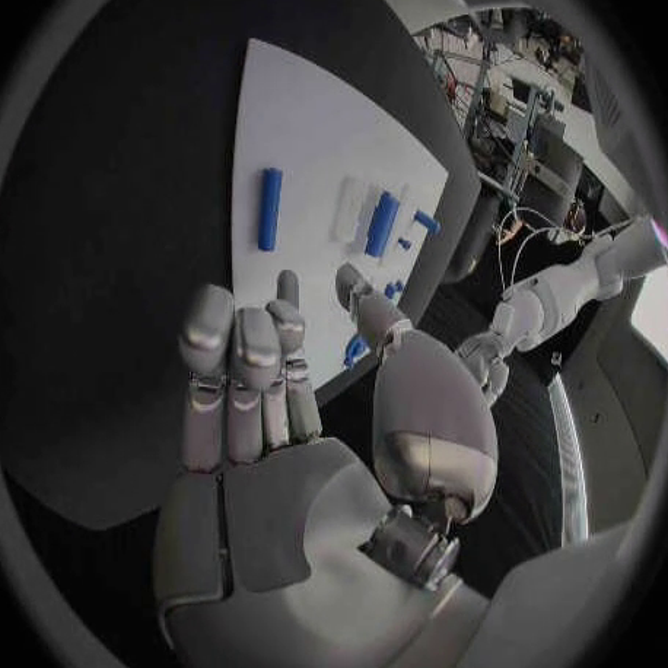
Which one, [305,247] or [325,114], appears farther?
[305,247]

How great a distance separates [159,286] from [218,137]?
10.4 centimetres

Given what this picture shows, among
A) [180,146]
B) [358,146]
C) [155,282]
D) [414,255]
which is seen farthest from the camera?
[414,255]

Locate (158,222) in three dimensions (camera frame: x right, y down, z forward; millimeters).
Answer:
(-126, -64, 97)

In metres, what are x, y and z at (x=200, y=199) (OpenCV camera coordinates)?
(-0.099, -0.080, 0.112)

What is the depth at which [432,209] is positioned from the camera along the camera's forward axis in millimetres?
348

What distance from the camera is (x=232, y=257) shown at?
0.15 meters

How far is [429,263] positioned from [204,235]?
556mm

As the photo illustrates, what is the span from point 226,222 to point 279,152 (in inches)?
2.48

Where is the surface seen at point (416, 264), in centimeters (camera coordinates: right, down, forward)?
(20.5, -13.6, 45.2)

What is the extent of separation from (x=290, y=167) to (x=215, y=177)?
0.06 m

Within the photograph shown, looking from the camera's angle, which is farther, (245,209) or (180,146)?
(245,209)

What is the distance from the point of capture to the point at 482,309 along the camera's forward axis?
247.5cm

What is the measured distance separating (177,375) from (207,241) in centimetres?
12.3

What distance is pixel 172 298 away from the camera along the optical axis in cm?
13.3

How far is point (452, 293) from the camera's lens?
97.39 inches

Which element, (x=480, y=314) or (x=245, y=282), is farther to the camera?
(x=480, y=314)

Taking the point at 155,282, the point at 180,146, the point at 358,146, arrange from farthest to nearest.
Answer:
the point at 358,146 → the point at 155,282 → the point at 180,146

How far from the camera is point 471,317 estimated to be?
2.29 metres

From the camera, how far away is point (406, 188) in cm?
25.5

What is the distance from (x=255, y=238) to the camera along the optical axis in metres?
0.16

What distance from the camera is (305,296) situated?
0.789 feet

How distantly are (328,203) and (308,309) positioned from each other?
112 millimetres
